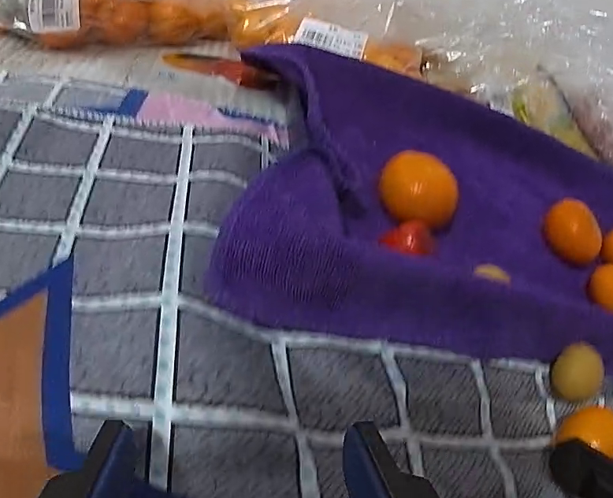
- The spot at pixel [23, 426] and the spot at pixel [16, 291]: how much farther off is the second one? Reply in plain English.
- By about 1.3 inches.
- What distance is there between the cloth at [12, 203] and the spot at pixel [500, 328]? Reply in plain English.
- Estimated: 8.1 inches.
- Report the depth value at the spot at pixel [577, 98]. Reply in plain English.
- Looks like 15.6 inches.
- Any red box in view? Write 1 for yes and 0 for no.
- 0
